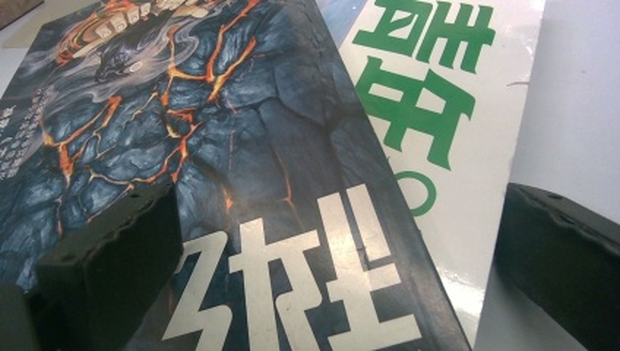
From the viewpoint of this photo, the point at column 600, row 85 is 4.6 inches away.
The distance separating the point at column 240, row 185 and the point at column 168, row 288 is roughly 1.4 inches.
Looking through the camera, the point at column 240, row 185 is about 4.0 inches away.
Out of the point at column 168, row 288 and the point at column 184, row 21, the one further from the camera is the point at column 184, row 21.
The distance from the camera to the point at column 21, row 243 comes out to 4.4 inches.
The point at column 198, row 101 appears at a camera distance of 5.1 inches.
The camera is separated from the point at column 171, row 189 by 3.1 inches.
